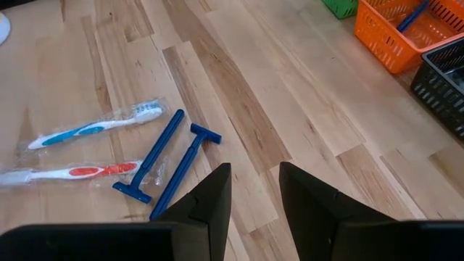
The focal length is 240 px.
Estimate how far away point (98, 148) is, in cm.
28.0
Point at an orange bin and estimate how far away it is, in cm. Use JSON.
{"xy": [396, 47], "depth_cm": 28.0}
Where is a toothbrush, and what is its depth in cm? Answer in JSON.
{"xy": [148, 109], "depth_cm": 28.9}
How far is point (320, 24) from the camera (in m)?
0.362
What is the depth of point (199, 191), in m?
0.074
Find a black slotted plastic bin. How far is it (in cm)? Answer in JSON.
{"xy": [437, 85], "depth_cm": 25.5}
